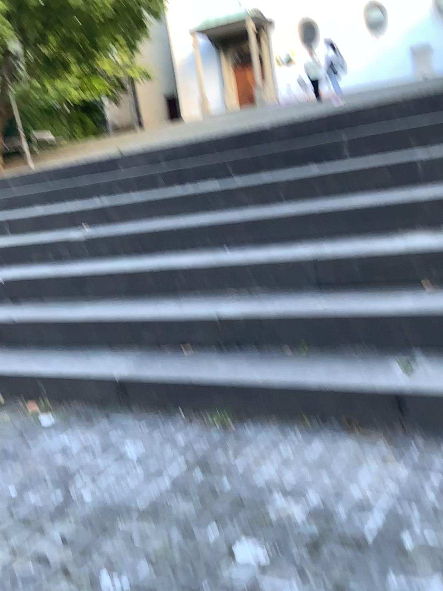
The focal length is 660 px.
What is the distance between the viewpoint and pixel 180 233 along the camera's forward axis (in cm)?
376

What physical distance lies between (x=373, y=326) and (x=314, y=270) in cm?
52

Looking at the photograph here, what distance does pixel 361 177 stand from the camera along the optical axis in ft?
11.5

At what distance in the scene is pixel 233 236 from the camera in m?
3.49

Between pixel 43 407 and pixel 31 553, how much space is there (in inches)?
48.2

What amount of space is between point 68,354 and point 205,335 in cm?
75

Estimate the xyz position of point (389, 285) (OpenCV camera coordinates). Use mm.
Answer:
(659, -38, 2633)

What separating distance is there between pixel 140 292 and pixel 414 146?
1.65 metres

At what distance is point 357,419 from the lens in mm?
2246

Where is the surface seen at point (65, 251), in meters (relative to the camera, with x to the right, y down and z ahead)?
(-0.99, -0.28, 4.17)

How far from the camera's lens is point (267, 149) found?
4267mm

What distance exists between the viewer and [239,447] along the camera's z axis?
2.28 metres

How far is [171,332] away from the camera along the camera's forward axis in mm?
2997

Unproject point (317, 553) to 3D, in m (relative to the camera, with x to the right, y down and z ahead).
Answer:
(0.23, 0.62, 1.62)

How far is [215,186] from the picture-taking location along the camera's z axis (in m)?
4.08

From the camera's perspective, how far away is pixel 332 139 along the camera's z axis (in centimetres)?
399

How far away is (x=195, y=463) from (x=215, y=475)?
5.0 inches

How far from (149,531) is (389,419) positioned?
33.7 inches
